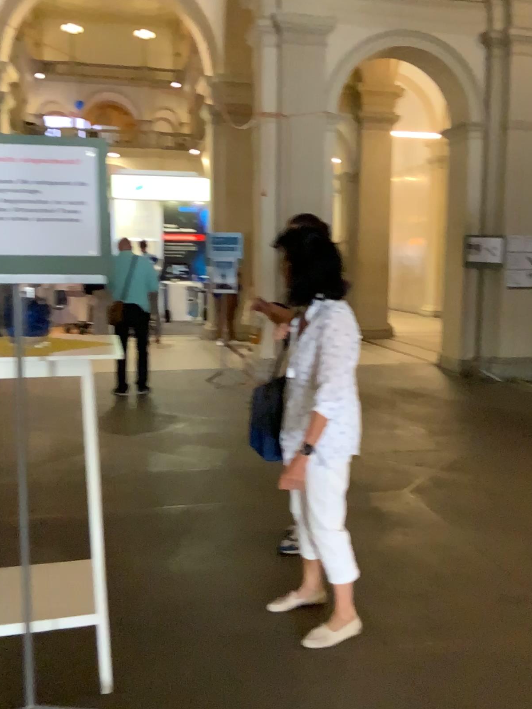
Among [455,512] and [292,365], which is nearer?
[292,365]

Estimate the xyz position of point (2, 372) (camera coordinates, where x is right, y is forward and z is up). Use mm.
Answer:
(-855, 2309, -57)

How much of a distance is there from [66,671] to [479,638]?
5.14ft

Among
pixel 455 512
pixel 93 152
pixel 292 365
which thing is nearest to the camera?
pixel 93 152

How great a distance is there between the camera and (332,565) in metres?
2.84

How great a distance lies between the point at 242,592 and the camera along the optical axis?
3.15 meters

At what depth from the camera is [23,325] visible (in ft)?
7.94

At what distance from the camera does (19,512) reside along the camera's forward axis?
6.88ft

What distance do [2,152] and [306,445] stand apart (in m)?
1.45

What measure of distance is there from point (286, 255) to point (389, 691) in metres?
1.57

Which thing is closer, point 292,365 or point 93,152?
point 93,152

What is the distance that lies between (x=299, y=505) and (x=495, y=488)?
217 centimetres

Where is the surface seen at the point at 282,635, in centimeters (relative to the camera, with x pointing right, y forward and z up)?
(7, 279, -109)

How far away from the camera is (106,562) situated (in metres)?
3.47

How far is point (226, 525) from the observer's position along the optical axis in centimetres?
398

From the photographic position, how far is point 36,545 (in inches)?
142

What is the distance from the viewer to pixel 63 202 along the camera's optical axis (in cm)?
194

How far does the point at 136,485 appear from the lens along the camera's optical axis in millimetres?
4716

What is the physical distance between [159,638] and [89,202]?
174 centimetres

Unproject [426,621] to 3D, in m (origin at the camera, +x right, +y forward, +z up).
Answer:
(0.66, 2.92, -1.09)

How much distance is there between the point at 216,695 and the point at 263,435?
953mm

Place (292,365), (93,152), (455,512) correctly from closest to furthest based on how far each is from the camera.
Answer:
(93,152), (292,365), (455,512)
